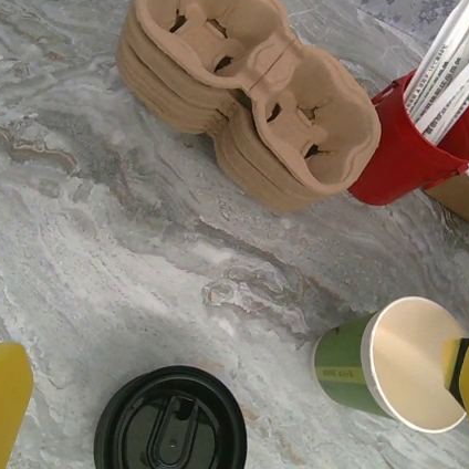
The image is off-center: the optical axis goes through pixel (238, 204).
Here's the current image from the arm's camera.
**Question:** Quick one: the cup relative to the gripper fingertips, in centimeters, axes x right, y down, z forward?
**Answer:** (8.5, 7.5, 18.5)

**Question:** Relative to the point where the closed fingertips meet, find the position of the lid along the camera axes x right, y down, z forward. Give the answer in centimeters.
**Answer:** (-4.7, 11.0, 19.2)

